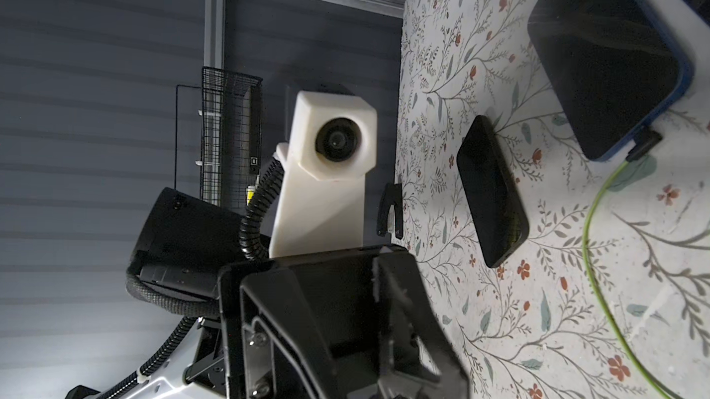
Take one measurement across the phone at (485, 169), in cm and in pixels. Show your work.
Real size ~ 14.7 cm
Opposite edges: (472, 122), (509, 255)
Size in pixels = sqrt((509 - 472)**2 + (255 - 122)**2) = 138 px
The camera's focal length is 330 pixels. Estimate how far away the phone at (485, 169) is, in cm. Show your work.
Depth = focal length * real size / size in pixels = 330 * 14.7 / 138 = 35.2 cm
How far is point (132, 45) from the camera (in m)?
0.62
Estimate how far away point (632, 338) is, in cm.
19.8
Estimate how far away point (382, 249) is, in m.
0.18
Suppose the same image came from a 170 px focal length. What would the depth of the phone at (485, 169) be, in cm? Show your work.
Depth = focal length * real size / size in pixels = 170 * 14.7 / 138 = 18.1 cm
